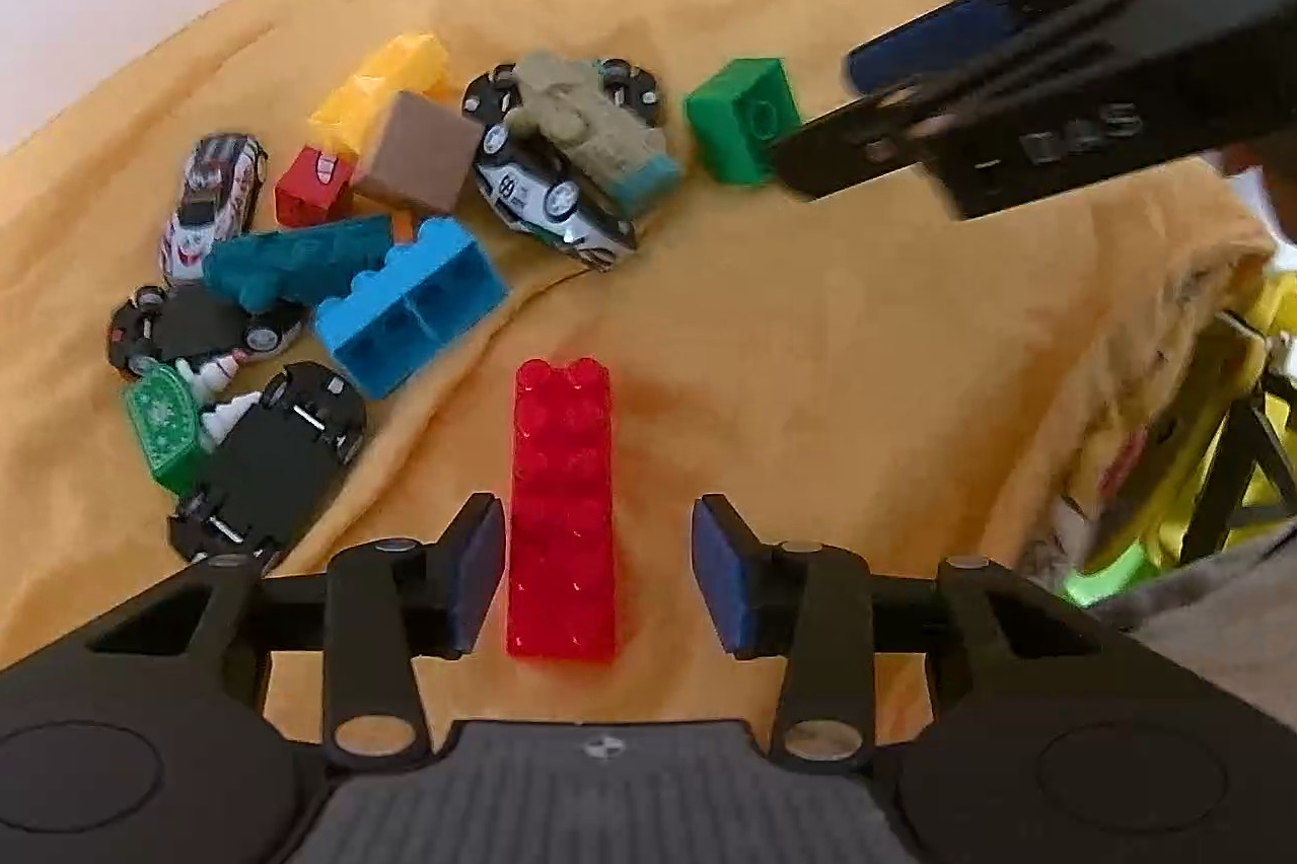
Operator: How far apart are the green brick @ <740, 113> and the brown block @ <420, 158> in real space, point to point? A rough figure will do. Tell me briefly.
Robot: Close to 10 centimetres.
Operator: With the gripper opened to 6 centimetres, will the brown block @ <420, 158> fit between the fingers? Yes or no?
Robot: Yes
